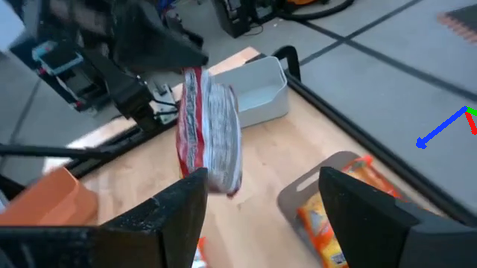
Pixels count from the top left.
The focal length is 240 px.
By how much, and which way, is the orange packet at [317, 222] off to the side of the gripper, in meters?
Right 0.103 m.

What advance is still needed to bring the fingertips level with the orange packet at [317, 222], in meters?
0.185 m.

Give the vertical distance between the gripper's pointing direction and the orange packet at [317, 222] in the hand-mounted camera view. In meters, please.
Down 0.184 m.

